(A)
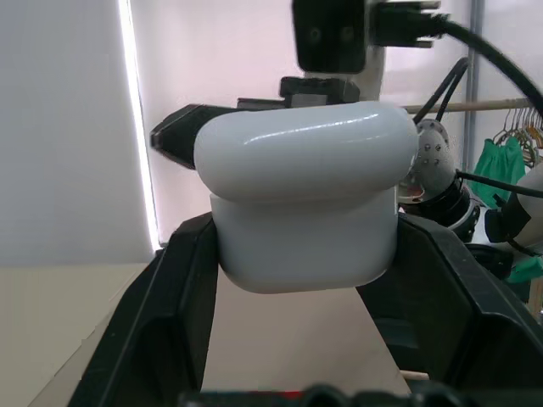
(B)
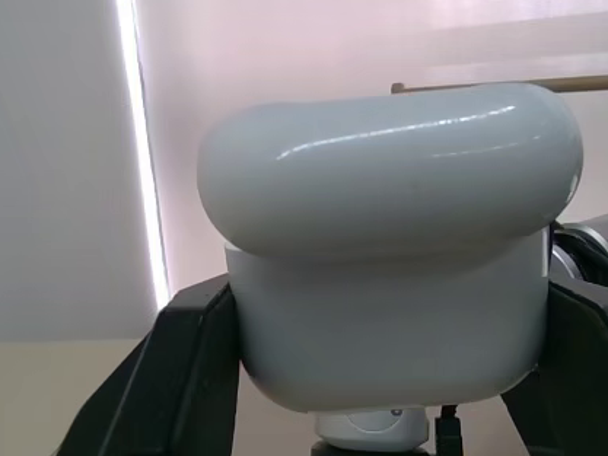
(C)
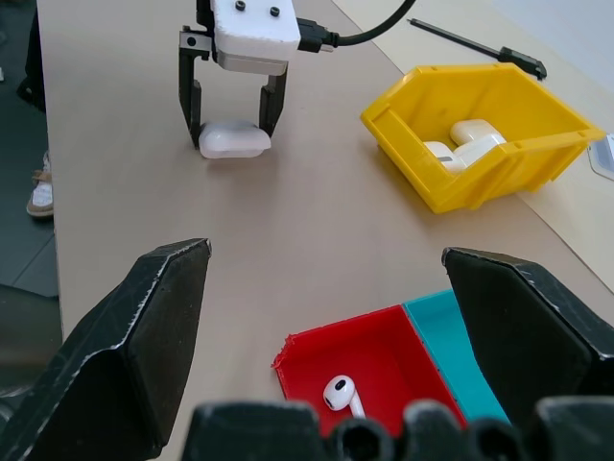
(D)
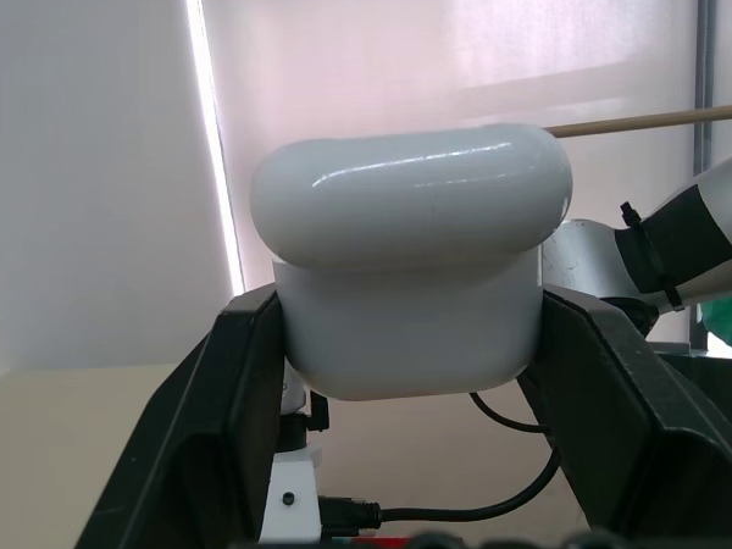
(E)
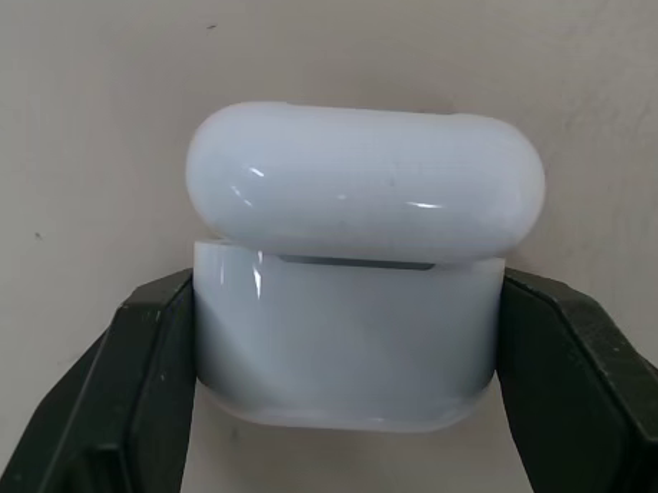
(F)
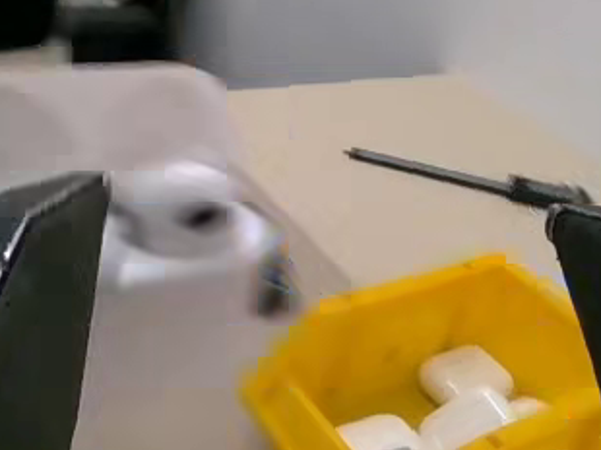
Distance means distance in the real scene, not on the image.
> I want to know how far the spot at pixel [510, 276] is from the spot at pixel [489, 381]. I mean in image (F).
Just about 66 millimeters.
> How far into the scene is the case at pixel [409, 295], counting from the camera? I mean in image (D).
Around 86 millimeters.
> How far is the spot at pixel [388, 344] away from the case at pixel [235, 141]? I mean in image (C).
That's roughly 189 millimeters.
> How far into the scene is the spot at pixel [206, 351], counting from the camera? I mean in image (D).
71 millimeters or so.
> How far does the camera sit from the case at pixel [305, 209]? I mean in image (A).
The camera is 87 millimeters from the case at pixel [305, 209].
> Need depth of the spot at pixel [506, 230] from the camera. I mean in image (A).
Its depth is about 315 millimeters.
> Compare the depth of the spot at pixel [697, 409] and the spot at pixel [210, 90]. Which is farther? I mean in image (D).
The spot at pixel [210, 90] is the more distant one.
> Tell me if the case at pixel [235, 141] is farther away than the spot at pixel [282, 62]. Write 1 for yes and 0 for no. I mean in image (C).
1
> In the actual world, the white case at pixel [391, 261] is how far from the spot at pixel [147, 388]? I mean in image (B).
I get 37 millimeters.
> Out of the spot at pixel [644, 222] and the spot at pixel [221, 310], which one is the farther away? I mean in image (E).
The spot at pixel [644, 222] is deeper.
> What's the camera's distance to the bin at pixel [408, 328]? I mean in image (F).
Around 429 millimeters.
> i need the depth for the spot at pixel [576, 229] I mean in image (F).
About 99 millimeters.
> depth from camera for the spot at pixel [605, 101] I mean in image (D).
Approximately 961 millimeters.
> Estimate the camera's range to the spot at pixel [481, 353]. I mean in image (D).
That's 89 millimeters.
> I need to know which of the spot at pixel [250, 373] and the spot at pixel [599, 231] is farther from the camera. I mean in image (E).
The spot at pixel [599, 231], I'd say.
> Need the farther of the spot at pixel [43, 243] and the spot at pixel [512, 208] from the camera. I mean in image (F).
The spot at pixel [512, 208] is further away.
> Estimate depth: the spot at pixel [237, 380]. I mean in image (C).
It's about 205 millimeters away.
